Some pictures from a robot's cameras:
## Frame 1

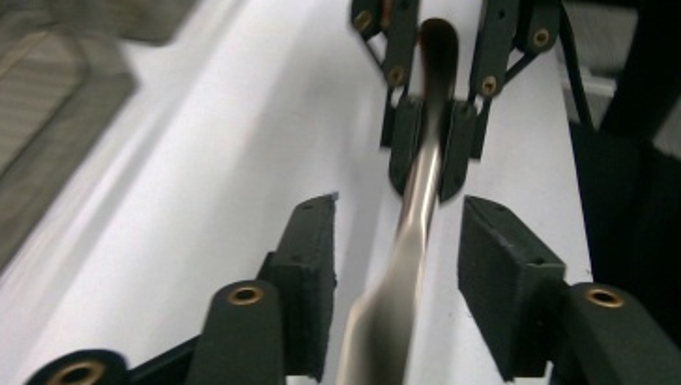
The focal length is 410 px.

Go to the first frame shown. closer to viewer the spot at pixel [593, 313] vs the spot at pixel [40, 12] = The spot at pixel [593, 313].
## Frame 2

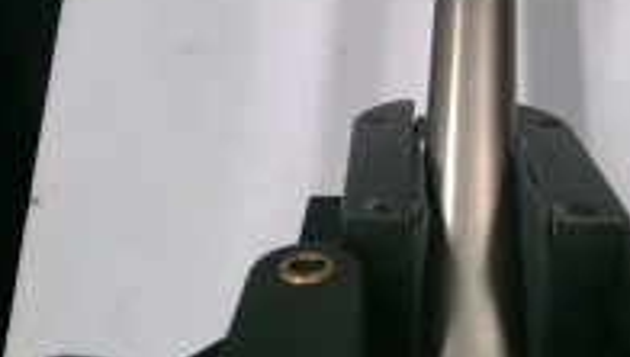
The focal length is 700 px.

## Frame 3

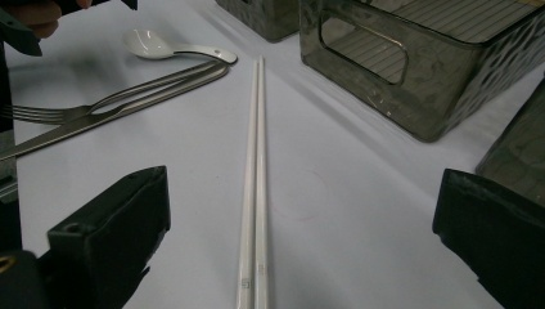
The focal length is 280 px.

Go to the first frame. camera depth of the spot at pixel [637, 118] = 406 millimeters.
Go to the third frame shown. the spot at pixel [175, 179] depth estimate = 207 millimeters.
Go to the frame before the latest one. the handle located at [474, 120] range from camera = 95 millimeters.
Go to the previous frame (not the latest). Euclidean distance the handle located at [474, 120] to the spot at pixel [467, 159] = 6 millimeters.
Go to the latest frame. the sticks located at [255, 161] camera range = 207 millimeters.
